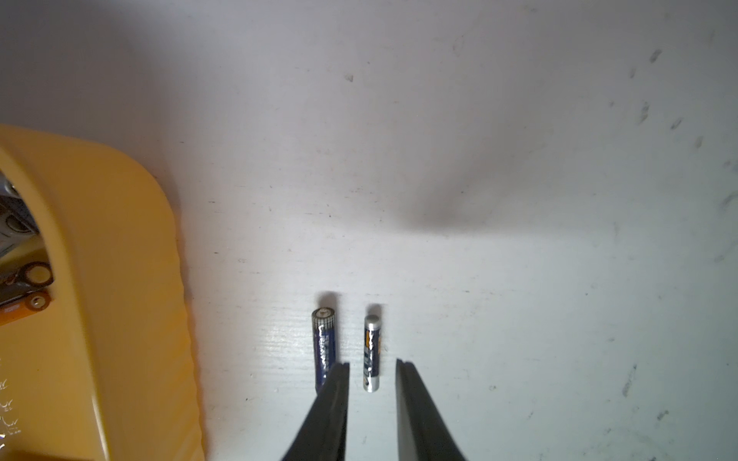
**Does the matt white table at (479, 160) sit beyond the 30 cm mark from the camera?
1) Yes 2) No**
2

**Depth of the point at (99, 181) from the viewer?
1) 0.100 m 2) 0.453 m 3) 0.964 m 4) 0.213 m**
1

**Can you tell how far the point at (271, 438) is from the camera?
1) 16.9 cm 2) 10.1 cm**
1

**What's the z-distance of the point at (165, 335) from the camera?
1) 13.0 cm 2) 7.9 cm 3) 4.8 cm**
1

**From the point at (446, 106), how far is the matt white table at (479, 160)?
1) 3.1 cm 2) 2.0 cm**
1

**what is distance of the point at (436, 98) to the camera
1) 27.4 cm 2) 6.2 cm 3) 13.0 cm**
3

